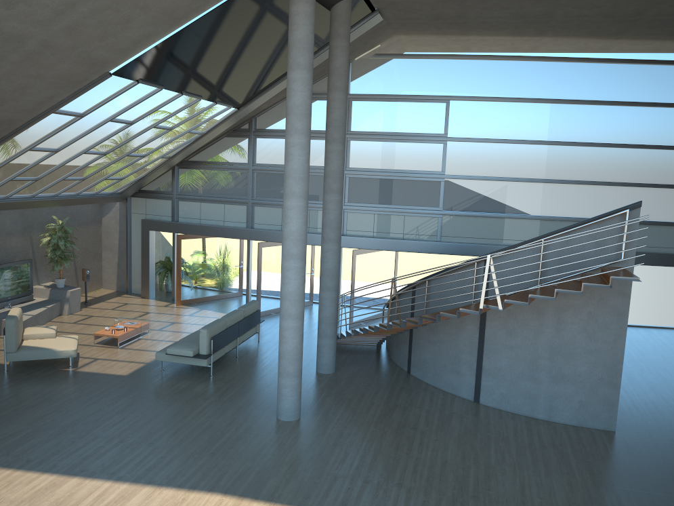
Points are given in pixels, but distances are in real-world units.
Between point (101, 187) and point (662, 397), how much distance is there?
13523 mm

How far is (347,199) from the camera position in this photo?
1516 centimetres

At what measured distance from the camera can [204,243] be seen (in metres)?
17.0

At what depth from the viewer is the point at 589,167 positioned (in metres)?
14.3

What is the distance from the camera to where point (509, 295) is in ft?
32.2

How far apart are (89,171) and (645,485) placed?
12303mm

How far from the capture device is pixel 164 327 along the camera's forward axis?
14325 millimetres

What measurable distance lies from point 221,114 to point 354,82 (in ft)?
11.0

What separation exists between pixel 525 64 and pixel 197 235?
937 centimetres

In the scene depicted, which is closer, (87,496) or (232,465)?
(87,496)

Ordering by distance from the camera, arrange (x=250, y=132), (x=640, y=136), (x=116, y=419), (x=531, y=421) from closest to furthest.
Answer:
(x=116, y=419) → (x=531, y=421) → (x=640, y=136) → (x=250, y=132)

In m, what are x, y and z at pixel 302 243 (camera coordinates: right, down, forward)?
(-0.52, -0.15, 9.03)

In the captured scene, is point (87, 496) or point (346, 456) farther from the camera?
point (346, 456)

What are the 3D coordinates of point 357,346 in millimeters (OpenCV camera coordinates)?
(456, 2103, 13470)

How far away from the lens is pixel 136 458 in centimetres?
799

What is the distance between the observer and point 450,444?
880 centimetres

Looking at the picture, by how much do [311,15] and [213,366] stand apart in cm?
675

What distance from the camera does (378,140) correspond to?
14.8 m

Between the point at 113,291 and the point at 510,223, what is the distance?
38.1 ft

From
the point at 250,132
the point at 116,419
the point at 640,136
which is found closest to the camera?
the point at 116,419

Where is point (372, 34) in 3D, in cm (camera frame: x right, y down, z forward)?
(79, -488, 1343)

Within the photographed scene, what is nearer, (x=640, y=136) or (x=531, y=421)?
(x=531, y=421)

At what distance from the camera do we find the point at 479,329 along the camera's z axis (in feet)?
33.8
